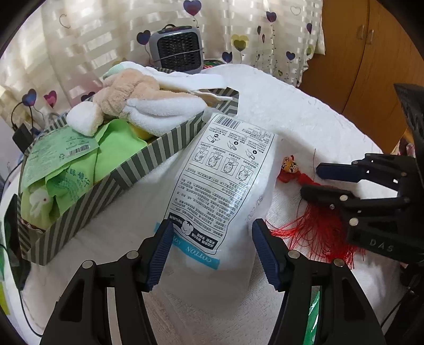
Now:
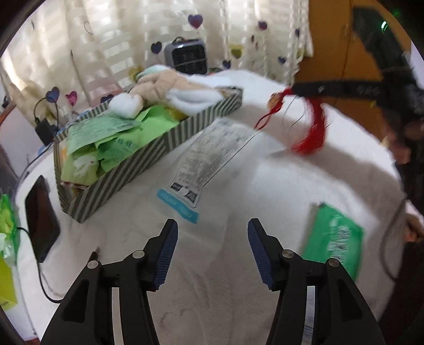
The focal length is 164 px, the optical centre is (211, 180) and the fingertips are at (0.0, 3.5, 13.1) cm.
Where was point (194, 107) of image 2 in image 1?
[163, 123]
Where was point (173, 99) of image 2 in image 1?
[133, 113]
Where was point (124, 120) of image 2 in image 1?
[82, 138]
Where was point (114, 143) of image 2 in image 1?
[66, 174]
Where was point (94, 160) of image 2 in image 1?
[47, 198]
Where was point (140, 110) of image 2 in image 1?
[99, 125]
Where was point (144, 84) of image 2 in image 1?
[103, 90]
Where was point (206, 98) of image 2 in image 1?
[179, 110]
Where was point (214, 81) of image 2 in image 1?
[199, 82]
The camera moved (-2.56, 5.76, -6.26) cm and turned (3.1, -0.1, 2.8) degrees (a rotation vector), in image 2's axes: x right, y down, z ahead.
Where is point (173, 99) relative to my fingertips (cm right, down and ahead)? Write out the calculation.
Same point in image 1: (133, 113)
Lens distortion: too large to triangulate
Estimated depth ≈ 19.8 cm
Right of the camera ≈ -5.1 cm
Down from the camera ≈ -11.0 cm
Offset = (right, down, depth) - fingertips = (-5.1, -11.0, 19.8) - (0.0, 3.5, 13.1) = (-5.1, -14.5, 6.7) cm
Between the fingers? no
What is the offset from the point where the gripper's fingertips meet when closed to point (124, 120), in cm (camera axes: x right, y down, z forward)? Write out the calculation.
Same point in image 1: (82, 138)
Lens distortion: too large to triangulate
Estimated depth ≈ 21.5 cm
Right of the camera ≈ -13.6 cm
Down from the camera ≈ -9.3 cm
Offset = (right, down, depth) - fingertips = (-13.6, -9.3, 21.5) - (0.0, 3.5, 13.1) = (-13.6, -12.8, 8.4) cm
Between the fingers? no
